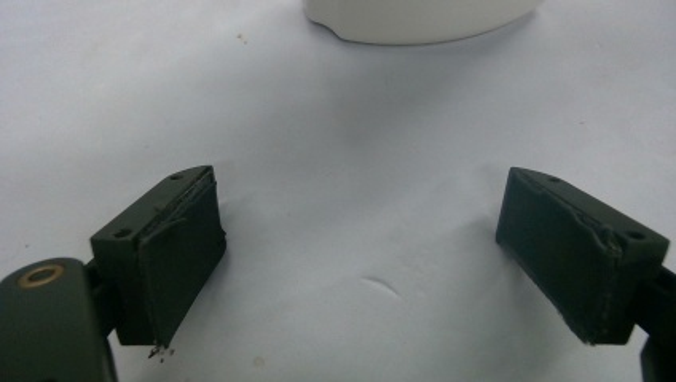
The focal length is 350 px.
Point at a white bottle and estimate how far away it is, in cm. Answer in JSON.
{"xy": [373, 21], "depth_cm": 12.8}
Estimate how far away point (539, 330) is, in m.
0.092
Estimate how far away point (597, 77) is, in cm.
12.9
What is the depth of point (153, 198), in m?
0.074
